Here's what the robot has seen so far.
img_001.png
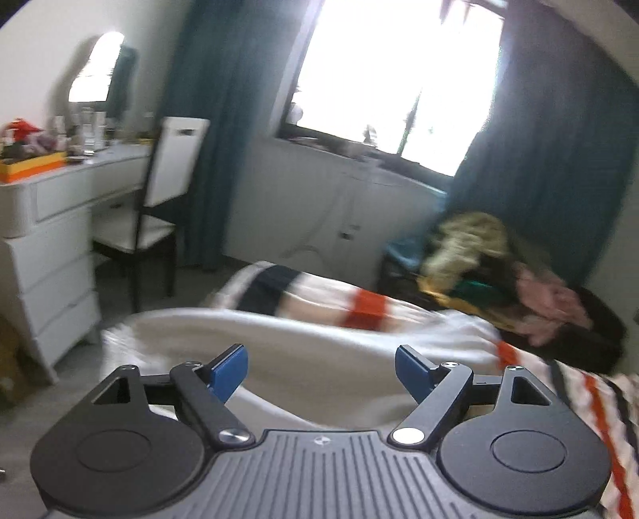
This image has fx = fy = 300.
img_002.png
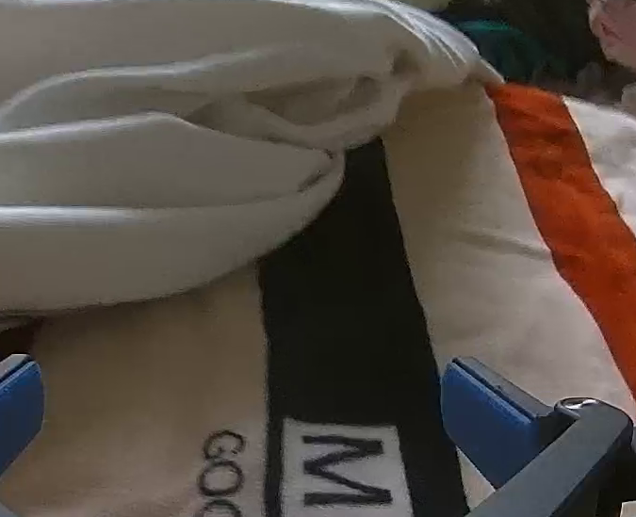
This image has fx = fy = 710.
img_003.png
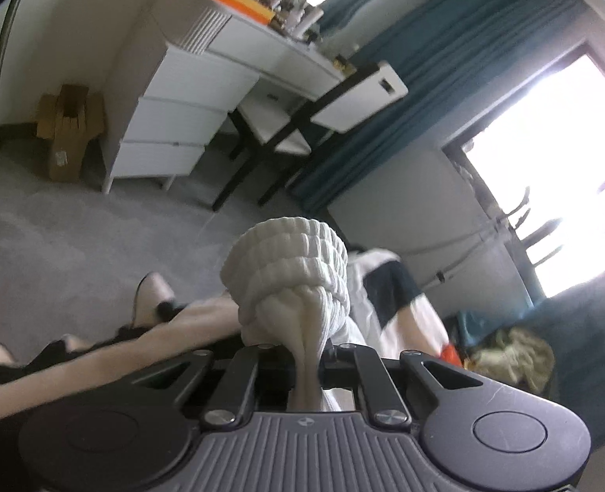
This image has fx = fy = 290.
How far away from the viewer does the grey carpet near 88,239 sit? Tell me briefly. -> 2.6 feet.
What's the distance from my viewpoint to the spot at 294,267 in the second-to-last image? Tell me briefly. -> Estimated at 1.2 feet.
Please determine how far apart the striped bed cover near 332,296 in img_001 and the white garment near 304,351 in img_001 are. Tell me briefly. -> It's about 0.8 feet.
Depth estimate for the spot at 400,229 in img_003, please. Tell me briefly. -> Somewhere near 5.3 feet.
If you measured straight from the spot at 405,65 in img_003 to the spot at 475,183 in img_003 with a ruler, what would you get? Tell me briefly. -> Somewhere around 2.6 feet.
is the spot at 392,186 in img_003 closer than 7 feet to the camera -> yes
